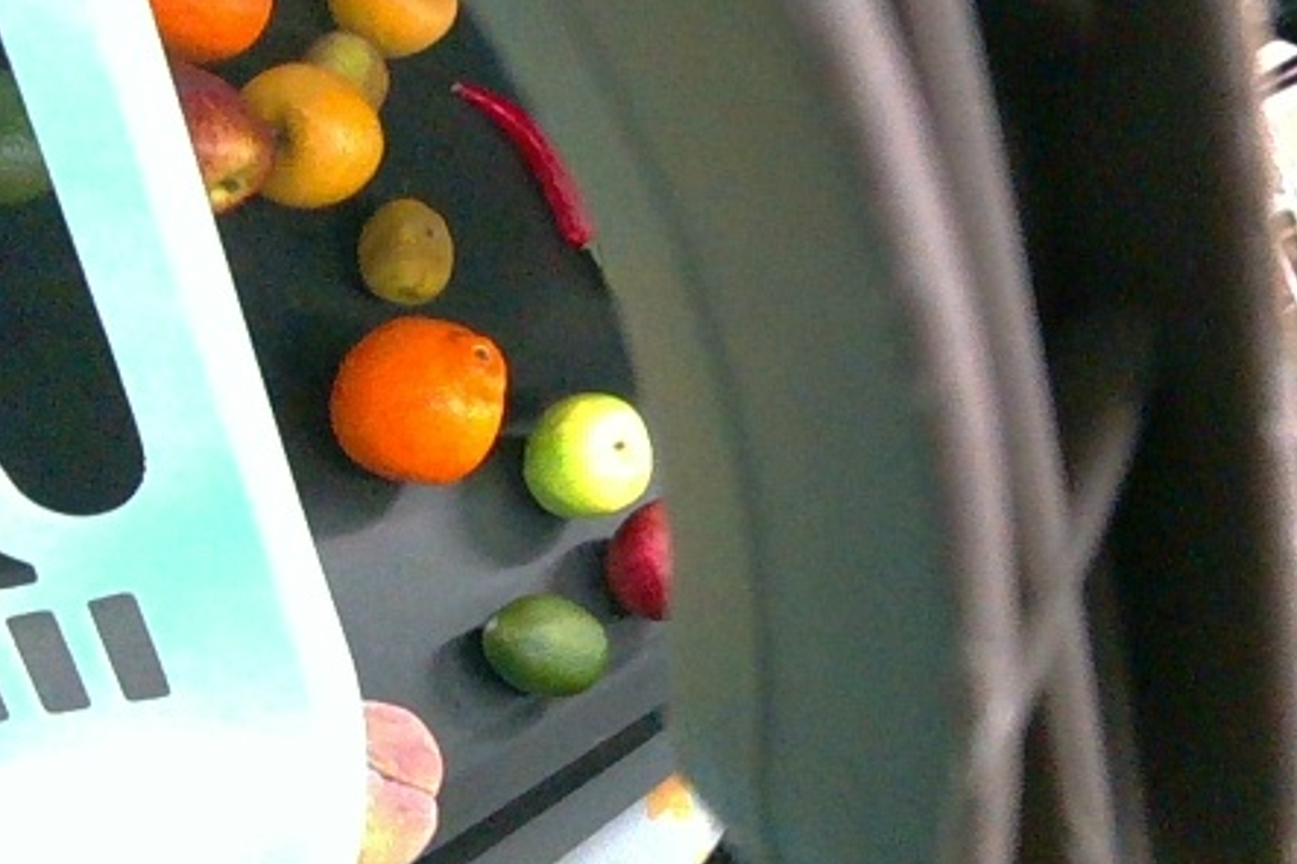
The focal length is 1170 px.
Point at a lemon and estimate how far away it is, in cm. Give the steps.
Location: (402, 238)
Edges: (358, 250), (452, 250)
Size in pixels = 452 − 358 = 94 px
Real size ≈ 5.1 cm
Depth = focal length × real size ÷ size in pixels = 1170 × 5.1 ÷ 94 = 63.5 cm
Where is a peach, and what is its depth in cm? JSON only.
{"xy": [402, 751], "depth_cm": 52.3}
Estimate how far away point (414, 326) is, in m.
0.62
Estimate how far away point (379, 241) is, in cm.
66.3
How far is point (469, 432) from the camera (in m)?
0.61
